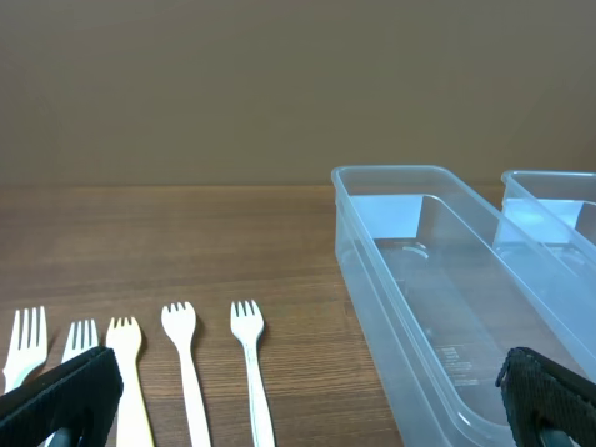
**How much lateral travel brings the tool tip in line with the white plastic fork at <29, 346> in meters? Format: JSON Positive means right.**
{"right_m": -0.232}

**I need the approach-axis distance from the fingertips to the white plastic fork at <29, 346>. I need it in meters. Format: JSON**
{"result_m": 0.178}

